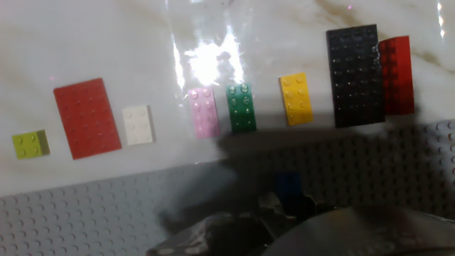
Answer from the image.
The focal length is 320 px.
If a text caption were centered exactly between the pink block at (x=204, y=116) and the yellow-green square, on which side of the caption would the yellow-green square be: left or right?
a) left
b) right
Answer:
a
If a robot planned a grasp for the yellow-green square assuming it was the size of the small red block at (x=81, y=98), would it overestimate or underestimate the object's width?
a) overestimate
b) underestimate
Answer:
a
To get the yellow-green square more centred, should the arm rotate the camera a bit right?
a) yes
b) no
Answer:
b
In a smallest-to-largest lineup, would putting the small red block at (x=81, y=98) after the yellow-green square be a mistake?
a) no
b) yes
Answer:
a
Which way, right or left, should you tell someone standing in front of the camera and facing it to turn so the small red block at (x=81, y=98) is straight ahead?
a) left
b) right
Answer:
b
